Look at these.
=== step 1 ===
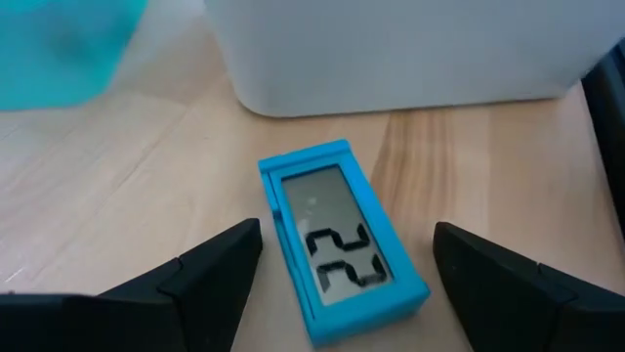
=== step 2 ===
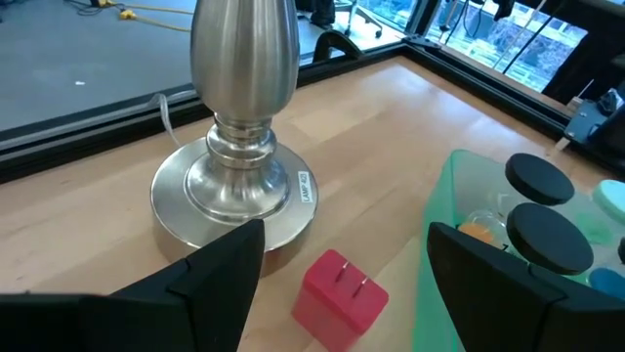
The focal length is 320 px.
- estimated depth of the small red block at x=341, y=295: 0.177 m.
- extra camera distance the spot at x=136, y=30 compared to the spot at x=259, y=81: 2.025 m.
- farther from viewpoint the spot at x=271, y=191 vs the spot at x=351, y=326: The spot at x=271, y=191.
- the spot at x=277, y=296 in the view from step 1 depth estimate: 0.099 m.
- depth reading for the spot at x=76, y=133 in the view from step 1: 0.143 m.
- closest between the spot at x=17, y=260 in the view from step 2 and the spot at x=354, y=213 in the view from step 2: The spot at x=17, y=260 in the view from step 2.
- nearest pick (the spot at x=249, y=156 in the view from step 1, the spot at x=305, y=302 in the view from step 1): The spot at x=305, y=302 in the view from step 1.
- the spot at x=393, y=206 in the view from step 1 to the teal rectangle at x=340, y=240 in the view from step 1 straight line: 0.032 m.
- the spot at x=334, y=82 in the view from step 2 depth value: 0.468 m.
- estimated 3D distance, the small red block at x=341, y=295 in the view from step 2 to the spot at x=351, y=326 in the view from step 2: 0.017 m.
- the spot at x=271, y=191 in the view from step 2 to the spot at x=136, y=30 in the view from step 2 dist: 2.530 m.
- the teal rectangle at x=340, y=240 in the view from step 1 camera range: 0.097 m.
